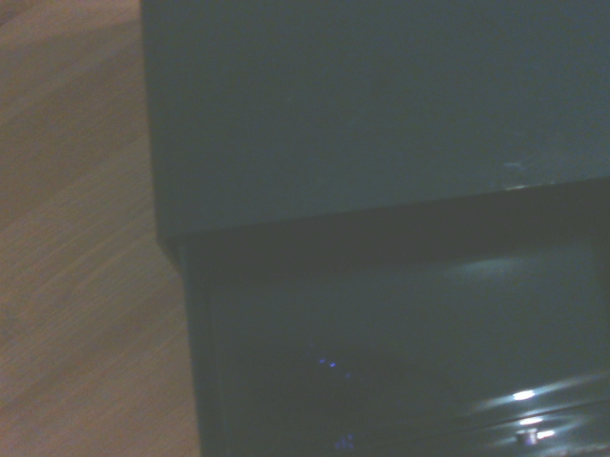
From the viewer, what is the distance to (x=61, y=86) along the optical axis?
0.299 m

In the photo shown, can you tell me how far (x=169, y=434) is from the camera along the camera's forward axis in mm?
267

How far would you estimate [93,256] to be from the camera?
0.926 ft

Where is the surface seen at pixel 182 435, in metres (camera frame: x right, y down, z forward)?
(-0.055, 0.093, 0.268)

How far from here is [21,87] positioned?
11.67 inches

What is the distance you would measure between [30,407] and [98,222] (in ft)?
0.298

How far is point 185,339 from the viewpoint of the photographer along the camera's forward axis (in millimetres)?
277

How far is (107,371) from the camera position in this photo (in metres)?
0.271

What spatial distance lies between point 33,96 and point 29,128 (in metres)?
0.017

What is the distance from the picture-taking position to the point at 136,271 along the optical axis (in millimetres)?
282

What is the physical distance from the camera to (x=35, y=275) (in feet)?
0.911

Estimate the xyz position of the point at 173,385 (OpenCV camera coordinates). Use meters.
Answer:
(-0.060, 0.071, 0.272)

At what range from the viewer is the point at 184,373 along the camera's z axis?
27.4cm

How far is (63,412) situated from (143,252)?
81 mm

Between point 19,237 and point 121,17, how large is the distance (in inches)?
4.99

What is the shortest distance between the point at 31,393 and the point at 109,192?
101mm

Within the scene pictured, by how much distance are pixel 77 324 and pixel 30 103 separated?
0.116 m

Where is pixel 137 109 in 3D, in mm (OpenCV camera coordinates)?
(-85, -65, 300)
